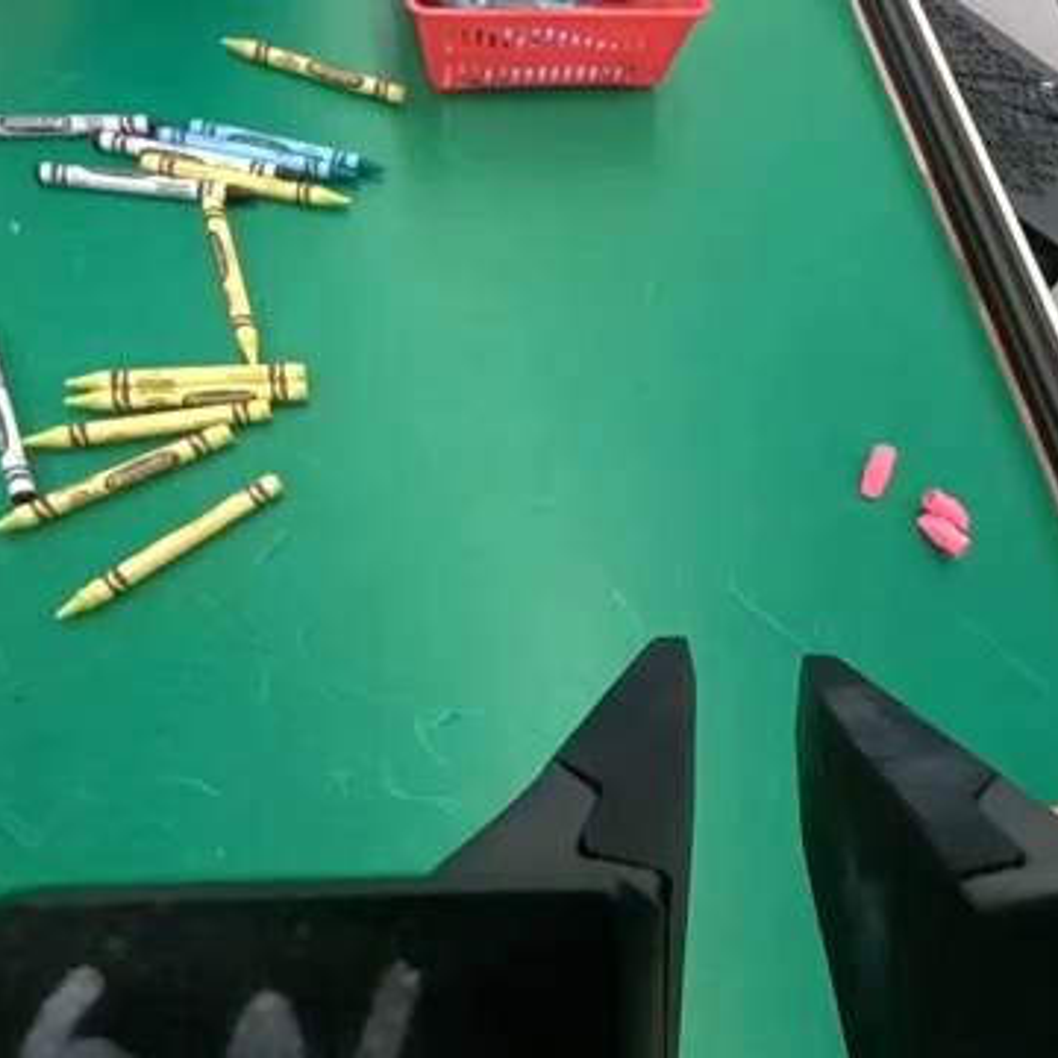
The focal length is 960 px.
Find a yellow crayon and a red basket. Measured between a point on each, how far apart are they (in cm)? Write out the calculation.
Yellow crayon: at (104, 589), depth ≈ 35.2 cm
Red basket: at (606, 45), depth ≈ 49.3 cm
Difference across the image ≈ 32.5 cm
Depth difference = 49.3 - 35.2 = 14.1 cm
Distance = sqrt(difference across the image^2 + depth difference^2) = sqrt(32.5^2 + 14.1^2) = 35.4 cm
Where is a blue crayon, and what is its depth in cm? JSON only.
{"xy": [227, 133], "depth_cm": 44.9}
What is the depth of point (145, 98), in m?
0.455
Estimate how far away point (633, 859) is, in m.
0.062
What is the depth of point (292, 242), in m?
0.439
